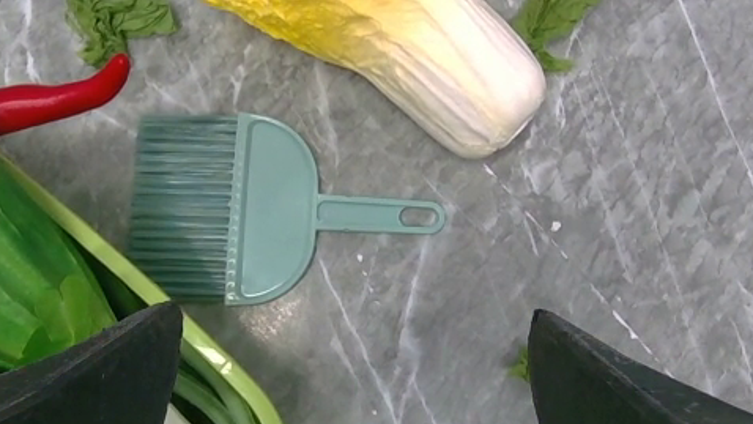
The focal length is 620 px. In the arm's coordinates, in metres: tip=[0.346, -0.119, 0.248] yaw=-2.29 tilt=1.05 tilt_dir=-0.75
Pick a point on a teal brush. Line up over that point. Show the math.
Teal brush: at (230, 207)
Where the gripper would land: (351, 341)
Offset right in the image ~ -0.076 m
Offset up in the image ~ 0.081 m
Image right, in the arm's axes = (cos(yaw), sin(yaw)) = (cos(-2.29), sin(-2.29)) = (-0.659, -0.752)
Image up, in the arm's axes = (-sin(yaw), cos(yaw)) = (0.752, -0.659)
Move = offset right * image right + offset up * image up = -0.076 * (-0.659, -0.752) + 0.081 * (0.752, -0.659) = (0.111, 0.004) m
Goal = tip + move = (0.346, -0.119) + (0.111, 0.004) = (0.457, -0.115) m
Distance to move = sqrt(0.111**2 + 0.004**2) = 0.111 m
Lined up before moving (within 0.02 m)? 0.111 >= 0.02, so no
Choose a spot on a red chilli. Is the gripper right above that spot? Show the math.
Red chilli: at (33, 103)
Where the gripper would land: (351, 341)
Offset right in the image ~ -0.148 m
Offset up in the image ~ 0.103 m
Image right, in the arm's axes = (cos(yaw), sin(yaw)) = (cos(-2.29), sin(-2.29)) = (-0.659, -0.752)
Image up, in the arm's axes = (-sin(yaw), cos(yaw)) = (0.752, -0.659)
Move = offset right * image right + offset up * image up = -0.148 * (-0.659, -0.752) + 0.103 * (0.752, -0.659) = (0.175, 0.043) m
Goal = tip + move = (0.346, -0.119) + (0.175, 0.043) = (0.521, -0.076) m
Distance to move = sqrt(0.175**2 + 0.043**2) = 0.180 m
Lined up (within 0.02 m)? 0.180 >= 0.02, so no
